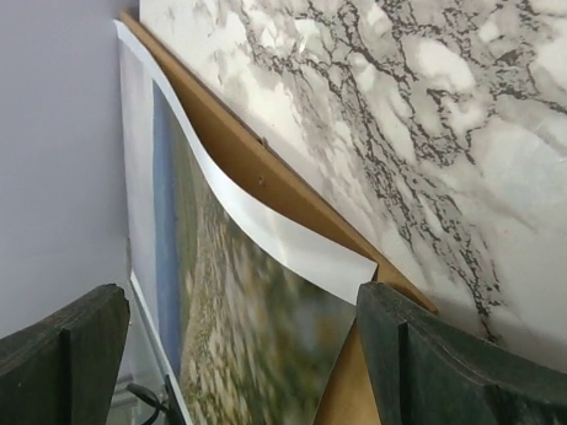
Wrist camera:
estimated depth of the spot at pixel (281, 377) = 21.9 centimeters
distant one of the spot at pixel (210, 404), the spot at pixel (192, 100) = the spot at pixel (210, 404)
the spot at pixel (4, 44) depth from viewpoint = 40.2 centimeters
